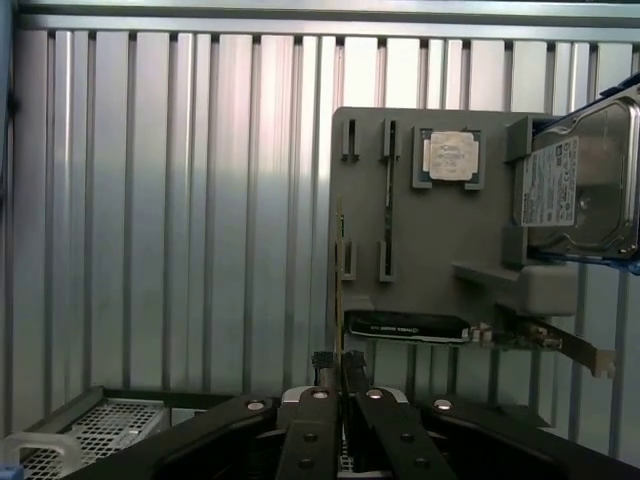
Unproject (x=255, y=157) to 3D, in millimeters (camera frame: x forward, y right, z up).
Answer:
(377, -61, 84)

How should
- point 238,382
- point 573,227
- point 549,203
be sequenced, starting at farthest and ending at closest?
1. point 238,382
2. point 549,203
3. point 573,227

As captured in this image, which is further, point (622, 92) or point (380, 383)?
point (380, 383)

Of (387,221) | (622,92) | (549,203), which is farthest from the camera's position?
(387,221)

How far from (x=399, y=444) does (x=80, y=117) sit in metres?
0.42

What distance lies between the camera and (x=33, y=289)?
15.03 inches

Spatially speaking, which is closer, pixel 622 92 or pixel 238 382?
pixel 622 92

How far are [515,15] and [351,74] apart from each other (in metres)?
0.16

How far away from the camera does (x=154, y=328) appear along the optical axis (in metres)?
0.38

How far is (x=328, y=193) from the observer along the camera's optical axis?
375 mm

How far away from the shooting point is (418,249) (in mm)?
366

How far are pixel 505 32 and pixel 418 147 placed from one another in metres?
0.14

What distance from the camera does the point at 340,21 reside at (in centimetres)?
37.2

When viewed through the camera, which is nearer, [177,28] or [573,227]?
[573,227]

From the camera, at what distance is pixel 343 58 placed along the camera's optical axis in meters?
0.38

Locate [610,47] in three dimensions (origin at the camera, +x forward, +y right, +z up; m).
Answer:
(0.368, 0.276, 0.187)

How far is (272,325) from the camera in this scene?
37.9 cm

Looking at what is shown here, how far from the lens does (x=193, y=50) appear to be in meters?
0.38

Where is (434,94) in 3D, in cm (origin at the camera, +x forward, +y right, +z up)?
(37.2, 11.0, 14.3)

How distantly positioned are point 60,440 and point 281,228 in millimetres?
230

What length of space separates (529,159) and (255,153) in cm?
24.4

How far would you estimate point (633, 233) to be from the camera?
8.74 inches

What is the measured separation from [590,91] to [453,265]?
0.21 m
